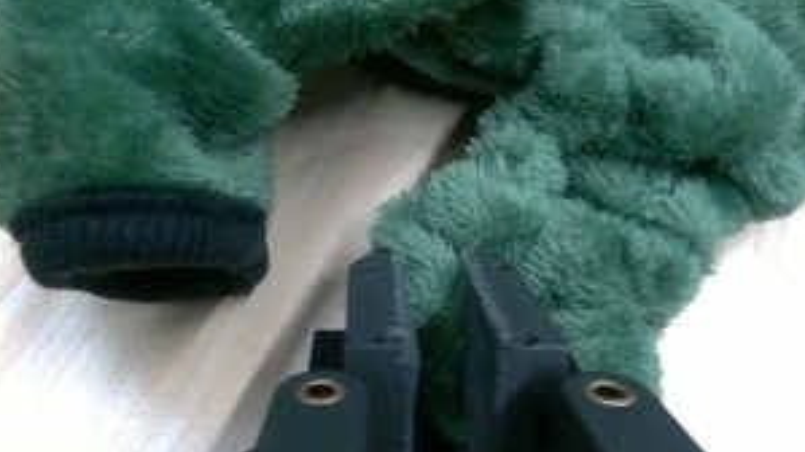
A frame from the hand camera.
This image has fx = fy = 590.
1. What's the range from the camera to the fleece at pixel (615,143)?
Roughly 11.0 cm from the viewpoint.
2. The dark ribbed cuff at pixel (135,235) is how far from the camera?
That's 9.1 cm.
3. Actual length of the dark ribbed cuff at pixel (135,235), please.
About 3.9 cm.
